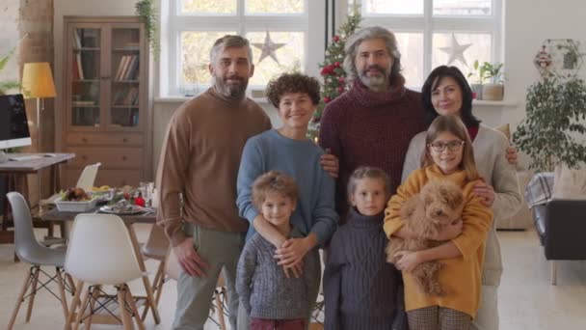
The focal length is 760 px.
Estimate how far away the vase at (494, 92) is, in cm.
797.3
